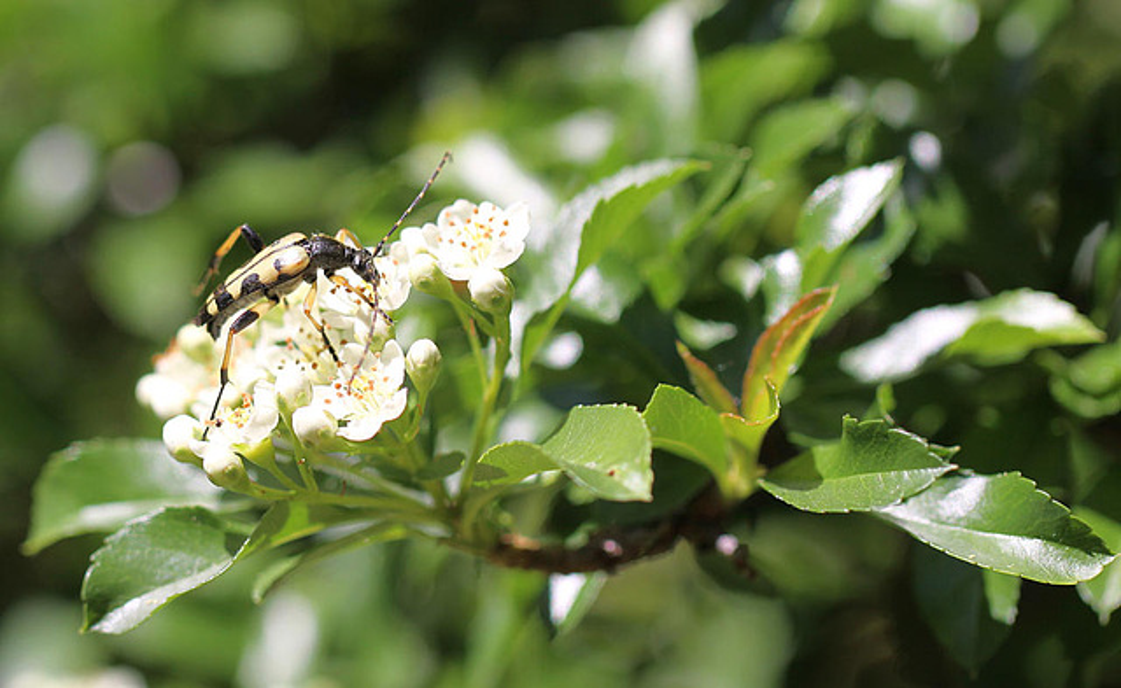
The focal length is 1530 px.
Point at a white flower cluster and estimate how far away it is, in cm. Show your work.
Position in the image: (302, 354)
Edge pixels: (169, 445), (526, 228)
Size in the image = sqrt((526 - 169)^2 + (445 - 228)^2) = 418 px
True size: about 4.2 cm
Depth = focal length * true size / size in the image = 1530 * 4.2 / 418 = 15.4 cm
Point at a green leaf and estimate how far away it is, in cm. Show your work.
Position in the image: (971, 335)
Edge pixels: (841, 359), (1083, 317)
Size in the image = sqrt((1083 - 841)^2 + (359 - 317)^2) = 246 px
True size: about 2.6 cm
Depth = focal length * true size / size in the image = 1530 * 2.6 / 246 = 16.2 cm
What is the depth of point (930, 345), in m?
0.17
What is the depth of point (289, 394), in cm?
14.6
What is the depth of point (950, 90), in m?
0.20
